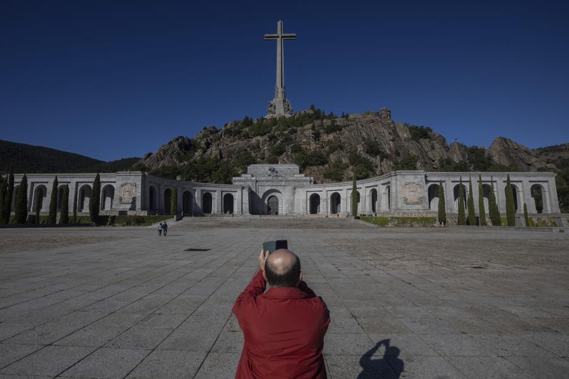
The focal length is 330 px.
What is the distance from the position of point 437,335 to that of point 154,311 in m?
3.97

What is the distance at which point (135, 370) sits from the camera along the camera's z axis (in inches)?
122

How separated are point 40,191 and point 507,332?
56755 mm

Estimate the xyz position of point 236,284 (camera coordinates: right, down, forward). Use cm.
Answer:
(-102, 201, 688)

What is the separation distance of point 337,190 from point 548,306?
48116 mm

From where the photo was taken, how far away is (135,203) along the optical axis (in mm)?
41055

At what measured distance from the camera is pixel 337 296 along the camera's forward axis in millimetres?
6021

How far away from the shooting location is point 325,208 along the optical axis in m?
54.7

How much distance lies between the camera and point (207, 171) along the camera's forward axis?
7297 cm

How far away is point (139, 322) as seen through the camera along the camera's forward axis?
4.44 metres

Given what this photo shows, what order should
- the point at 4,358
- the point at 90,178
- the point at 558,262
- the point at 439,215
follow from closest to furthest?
1. the point at 4,358
2. the point at 558,262
3. the point at 439,215
4. the point at 90,178

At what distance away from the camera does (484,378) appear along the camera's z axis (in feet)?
9.87

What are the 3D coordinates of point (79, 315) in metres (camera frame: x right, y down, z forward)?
(-2.95, 1.82, 4.67)

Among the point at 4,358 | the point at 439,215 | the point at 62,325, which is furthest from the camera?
the point at 439,215

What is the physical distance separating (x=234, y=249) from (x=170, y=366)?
1055cm

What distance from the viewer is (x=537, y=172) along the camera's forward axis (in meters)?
46.0

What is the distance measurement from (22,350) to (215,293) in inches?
120

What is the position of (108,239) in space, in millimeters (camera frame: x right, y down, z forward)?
(-9343, 2673, 17185)

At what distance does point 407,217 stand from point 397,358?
3488 centimetres

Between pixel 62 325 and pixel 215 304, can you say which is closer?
pixel 62 325

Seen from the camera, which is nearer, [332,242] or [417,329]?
[417,329]

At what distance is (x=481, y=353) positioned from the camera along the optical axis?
3533mm

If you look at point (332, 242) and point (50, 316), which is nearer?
point (50, 316)
